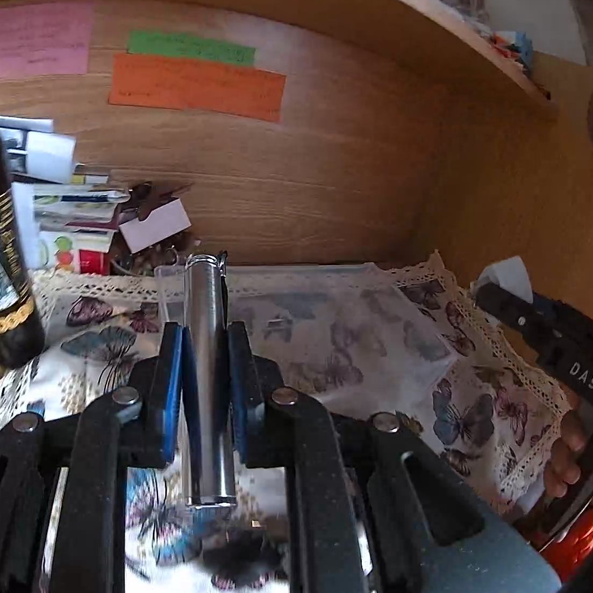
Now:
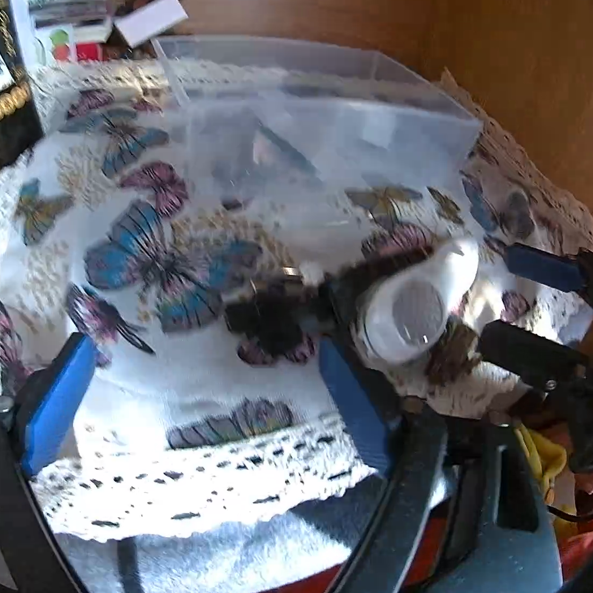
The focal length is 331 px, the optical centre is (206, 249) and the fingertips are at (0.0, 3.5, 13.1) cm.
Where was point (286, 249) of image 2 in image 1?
[257, 501]
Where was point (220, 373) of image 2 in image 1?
out of view
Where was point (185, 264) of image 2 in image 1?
[174, 514]
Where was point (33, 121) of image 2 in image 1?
[35, 329]
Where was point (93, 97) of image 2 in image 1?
[93, 307]
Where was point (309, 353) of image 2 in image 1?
[264, 582]
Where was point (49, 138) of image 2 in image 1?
[51, 352]
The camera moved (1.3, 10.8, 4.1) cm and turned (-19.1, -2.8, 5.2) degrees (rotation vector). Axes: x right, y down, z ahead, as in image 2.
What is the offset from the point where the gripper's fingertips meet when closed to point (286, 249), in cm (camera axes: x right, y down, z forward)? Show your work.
Match in image 1: (257, 501)
Lens distortion: too large to triangulate
Estimated depth: about 19.0 cm
Right of the camera = (x - centre x) * depth / focal length = (286 - 206) * 19.0 / 331 = 4.6 cm
Down from the camera = (y - centre y) * depth / focal length = (249 - 249) * 19.0 / 331 = 0.0 cm
Offset = (right, down, depth) - fingertips = (4.6, 0.0, 19.0) - (0.0, 3.5, 13.1) = (4.6, -3.5, 5.9) cm
Would closing now pinch that exact spot? no
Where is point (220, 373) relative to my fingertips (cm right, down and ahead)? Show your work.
Match in image 1: out of view, so can't triangulate
Estimated depth: about 13.9 cm
Right of the camera: about 0.6 cm
Down from the camera: about 5.5 cm
Offset = (right, down, depth) - fingertips = (0.6, 5.5, 13.9) - (0.0, 3.5, 13.1) = (0.6, 2.0, 0.8) cm
Would closing now pinch that exact spot? no
